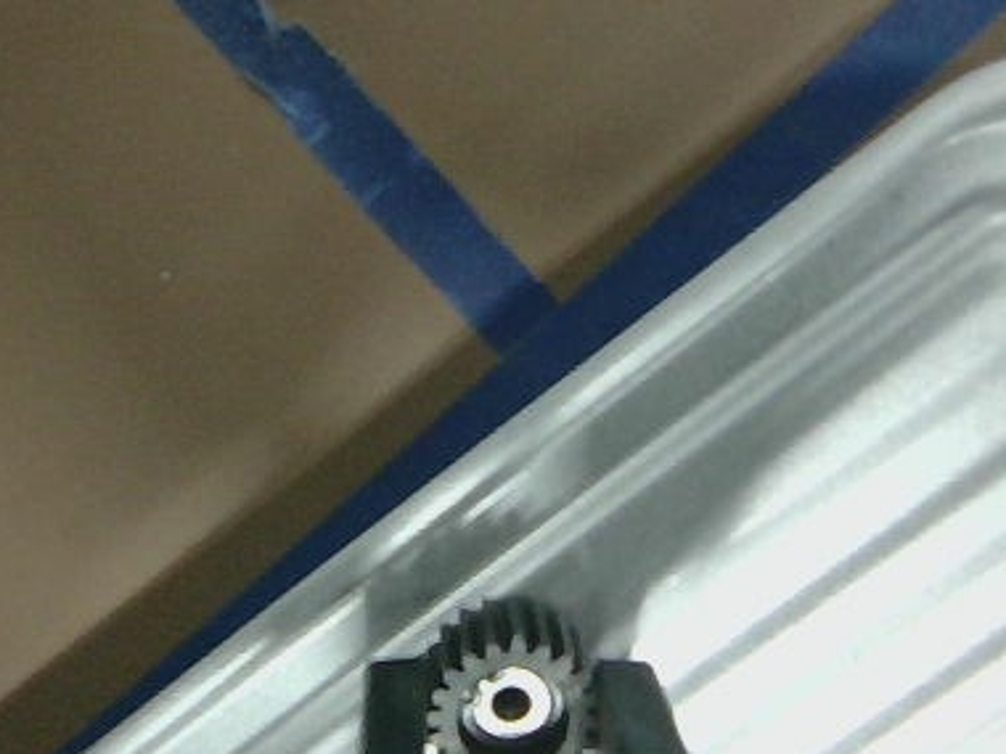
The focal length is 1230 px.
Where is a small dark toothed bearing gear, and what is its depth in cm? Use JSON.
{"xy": [509, 705], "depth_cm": 14.5}
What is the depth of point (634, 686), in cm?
14.8
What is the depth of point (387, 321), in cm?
15.3
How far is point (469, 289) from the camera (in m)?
0.152
